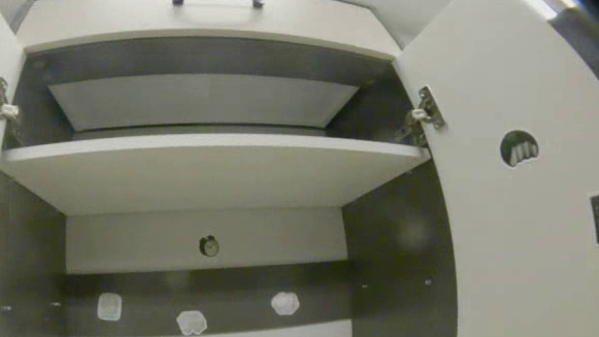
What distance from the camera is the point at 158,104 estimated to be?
0.480m

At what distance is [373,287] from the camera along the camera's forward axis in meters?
0.498

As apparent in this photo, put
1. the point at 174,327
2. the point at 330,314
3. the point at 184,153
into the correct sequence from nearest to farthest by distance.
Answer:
the point at 184,153, the point at 174,327, the point at 330,314

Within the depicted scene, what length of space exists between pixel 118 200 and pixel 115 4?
1.053 feet

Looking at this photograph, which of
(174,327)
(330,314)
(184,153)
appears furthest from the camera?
(330,314)

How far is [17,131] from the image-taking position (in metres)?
0.254

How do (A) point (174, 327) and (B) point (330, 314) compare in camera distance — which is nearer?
(A) point (174, 327)

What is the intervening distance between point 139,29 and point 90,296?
44.5 cm

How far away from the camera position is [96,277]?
16.15 inches

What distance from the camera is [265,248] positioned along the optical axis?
0.541 meters

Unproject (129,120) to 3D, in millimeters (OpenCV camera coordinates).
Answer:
(-276, -106, 504)

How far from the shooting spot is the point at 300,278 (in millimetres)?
541

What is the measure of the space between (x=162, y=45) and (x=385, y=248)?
435 millimetres

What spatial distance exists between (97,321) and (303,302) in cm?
34.9

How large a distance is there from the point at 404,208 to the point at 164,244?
1.228ft

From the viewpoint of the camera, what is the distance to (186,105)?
0.504 m

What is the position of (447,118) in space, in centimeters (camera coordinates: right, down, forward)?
(17.8, -7.6, 36.0)

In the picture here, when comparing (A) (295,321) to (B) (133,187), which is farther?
(A) (295,321)

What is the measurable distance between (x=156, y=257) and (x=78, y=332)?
192 mm

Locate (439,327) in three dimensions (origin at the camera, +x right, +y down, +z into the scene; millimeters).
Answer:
(189, 195, 339)

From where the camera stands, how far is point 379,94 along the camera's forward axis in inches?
19.14

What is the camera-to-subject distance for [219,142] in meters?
0.323
